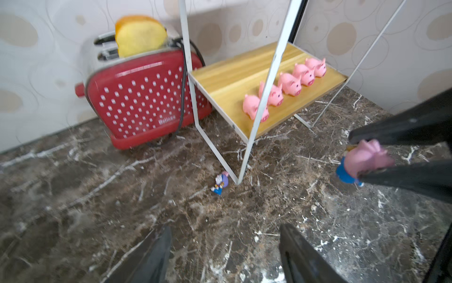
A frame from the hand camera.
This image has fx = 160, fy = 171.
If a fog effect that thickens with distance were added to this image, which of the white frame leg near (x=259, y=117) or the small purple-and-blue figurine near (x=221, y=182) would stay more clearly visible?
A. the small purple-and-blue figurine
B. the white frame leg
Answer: B
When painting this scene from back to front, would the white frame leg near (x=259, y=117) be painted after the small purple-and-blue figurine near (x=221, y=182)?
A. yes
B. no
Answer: A
